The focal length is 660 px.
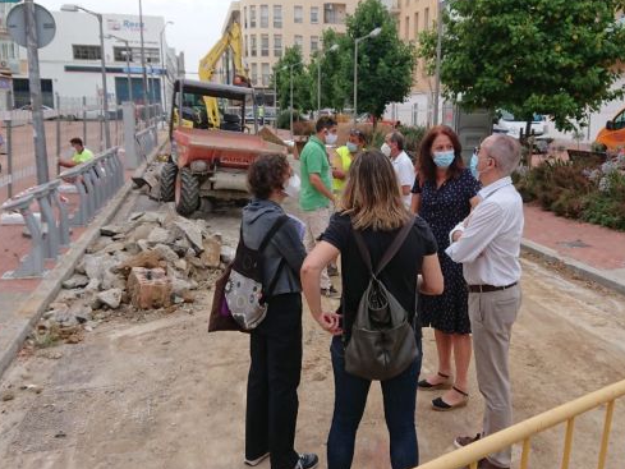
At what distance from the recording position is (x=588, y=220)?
11005 millimetres

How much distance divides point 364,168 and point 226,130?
1138 centimetres

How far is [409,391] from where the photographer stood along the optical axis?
2.93m

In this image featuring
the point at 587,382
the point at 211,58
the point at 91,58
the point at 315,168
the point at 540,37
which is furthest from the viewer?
the point at 91,58

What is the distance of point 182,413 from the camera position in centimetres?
437

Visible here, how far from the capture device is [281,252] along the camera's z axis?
3245mm

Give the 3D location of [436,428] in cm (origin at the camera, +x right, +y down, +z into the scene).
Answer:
(78, 121, 406)

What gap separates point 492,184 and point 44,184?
263 inches

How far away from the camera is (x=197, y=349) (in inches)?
217

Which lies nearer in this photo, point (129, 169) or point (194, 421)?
point (194, 421)

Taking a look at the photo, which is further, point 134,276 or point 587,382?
point 134,276

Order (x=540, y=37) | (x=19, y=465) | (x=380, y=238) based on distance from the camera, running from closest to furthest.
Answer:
(x=380, y=238), (x=19, y=465), (x=540, y=37)

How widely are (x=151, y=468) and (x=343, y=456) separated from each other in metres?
1.31

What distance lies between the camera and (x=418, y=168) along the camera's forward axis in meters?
4.29

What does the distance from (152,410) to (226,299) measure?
1472mm

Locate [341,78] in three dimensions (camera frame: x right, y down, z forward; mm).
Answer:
(1509, -7923, 33175)

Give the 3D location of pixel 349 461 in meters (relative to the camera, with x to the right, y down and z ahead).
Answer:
(0.17, 1.04, 2.99)

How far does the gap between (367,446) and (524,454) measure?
5.84ft

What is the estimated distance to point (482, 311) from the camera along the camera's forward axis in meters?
3.40

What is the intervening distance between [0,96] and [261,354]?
173 feet

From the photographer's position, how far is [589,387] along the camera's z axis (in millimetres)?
4649

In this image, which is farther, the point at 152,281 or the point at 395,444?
the point at 152,281

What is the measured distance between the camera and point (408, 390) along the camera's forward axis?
9.59 ft
